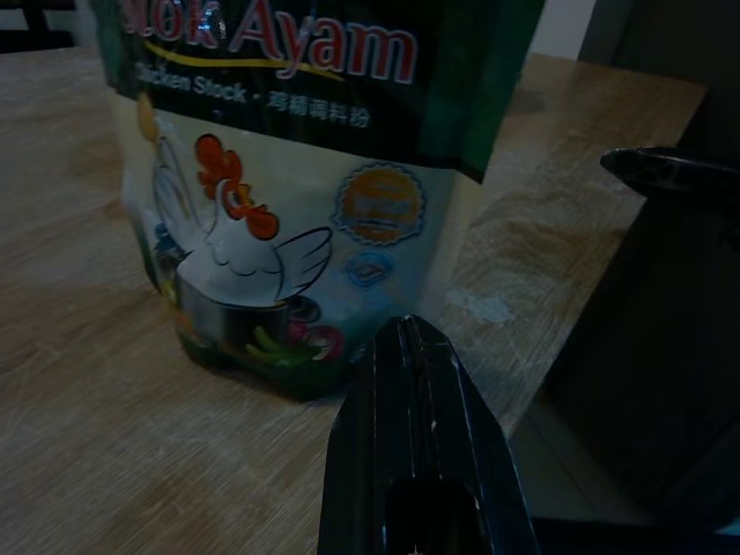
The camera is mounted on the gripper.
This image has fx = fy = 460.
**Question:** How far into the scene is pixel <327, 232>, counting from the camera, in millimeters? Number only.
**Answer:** 123

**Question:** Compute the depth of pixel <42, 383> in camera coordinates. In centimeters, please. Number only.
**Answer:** 16.2

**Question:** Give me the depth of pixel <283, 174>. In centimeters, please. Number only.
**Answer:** 11.7

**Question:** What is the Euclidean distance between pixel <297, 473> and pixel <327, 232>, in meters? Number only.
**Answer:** 0.077

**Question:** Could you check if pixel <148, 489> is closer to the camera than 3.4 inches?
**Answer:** no

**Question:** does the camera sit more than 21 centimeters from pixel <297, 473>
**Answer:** no

